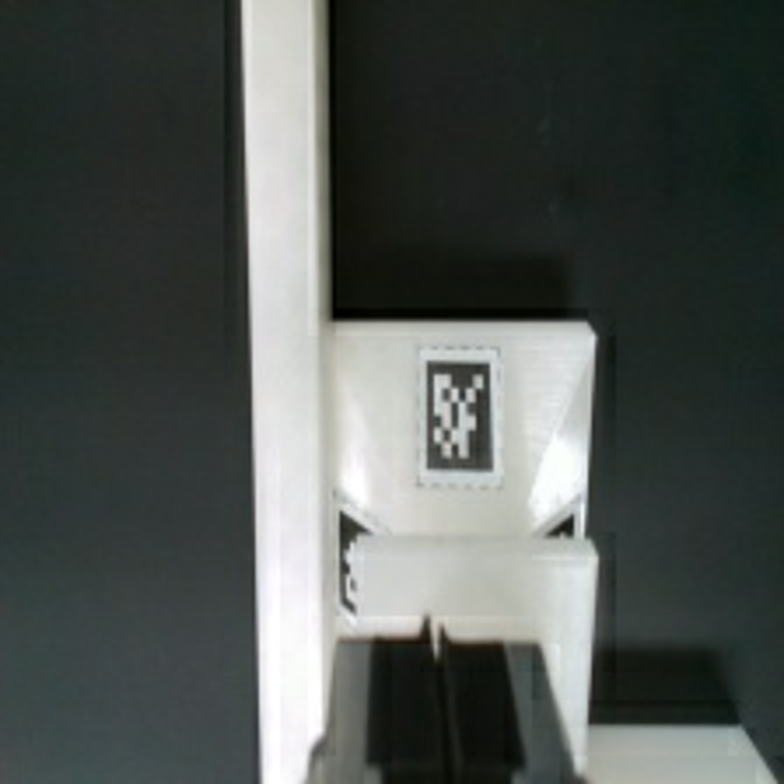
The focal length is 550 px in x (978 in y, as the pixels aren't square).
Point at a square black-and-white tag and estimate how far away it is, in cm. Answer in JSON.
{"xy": [460, 386], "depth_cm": 17.6}
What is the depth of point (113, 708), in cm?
20.7
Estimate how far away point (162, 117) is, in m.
0.184
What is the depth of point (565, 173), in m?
0.184
